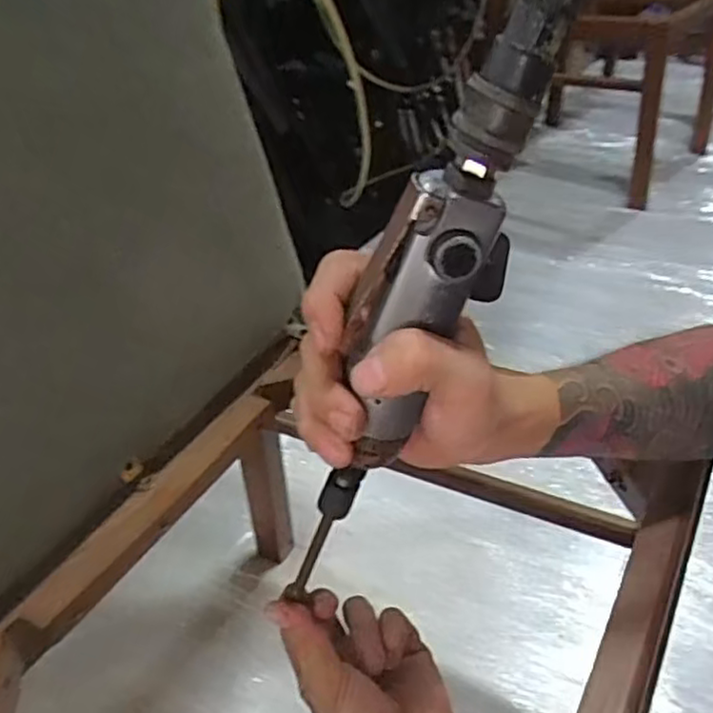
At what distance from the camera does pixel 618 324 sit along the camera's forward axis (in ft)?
4.298

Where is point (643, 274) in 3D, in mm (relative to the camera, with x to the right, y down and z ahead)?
(599, -171, 1417)

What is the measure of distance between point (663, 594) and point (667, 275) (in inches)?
46.04

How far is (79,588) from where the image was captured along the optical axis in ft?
1.490

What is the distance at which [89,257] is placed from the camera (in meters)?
0.457

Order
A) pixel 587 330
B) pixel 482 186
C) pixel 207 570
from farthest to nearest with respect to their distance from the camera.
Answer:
pixel 587 330 > pixel 207 570 > pixel 482 186

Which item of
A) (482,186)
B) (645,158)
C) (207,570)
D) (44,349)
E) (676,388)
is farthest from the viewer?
(645,158)

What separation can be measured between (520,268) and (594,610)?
0.779m

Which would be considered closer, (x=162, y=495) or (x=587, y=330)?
(x=162, y=495)

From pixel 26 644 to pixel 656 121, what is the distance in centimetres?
184.6

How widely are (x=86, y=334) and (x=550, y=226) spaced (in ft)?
4.155

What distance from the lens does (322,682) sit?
0.380 metres

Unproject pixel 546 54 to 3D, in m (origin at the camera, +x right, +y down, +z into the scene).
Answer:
(0.064, -0.100, 0.230)

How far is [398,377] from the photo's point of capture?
0.269 metres

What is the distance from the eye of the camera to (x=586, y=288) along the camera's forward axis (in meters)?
1.379

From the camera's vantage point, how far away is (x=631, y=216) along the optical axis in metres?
1.574

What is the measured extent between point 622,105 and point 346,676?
6.961ft

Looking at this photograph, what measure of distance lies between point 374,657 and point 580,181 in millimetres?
1589

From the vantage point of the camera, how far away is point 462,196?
253 millimetres

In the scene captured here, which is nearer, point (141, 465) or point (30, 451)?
point (30, 451)

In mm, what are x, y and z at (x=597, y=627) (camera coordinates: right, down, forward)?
(284, 320, 794)

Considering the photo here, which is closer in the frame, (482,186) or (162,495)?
(482,186)

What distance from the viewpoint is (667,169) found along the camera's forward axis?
6.045 feet
